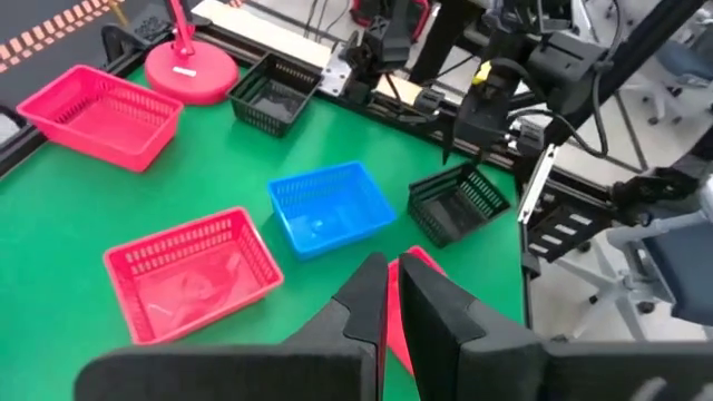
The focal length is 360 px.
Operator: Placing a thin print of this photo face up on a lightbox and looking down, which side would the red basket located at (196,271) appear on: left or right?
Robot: left
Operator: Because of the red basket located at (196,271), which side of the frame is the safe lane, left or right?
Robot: right
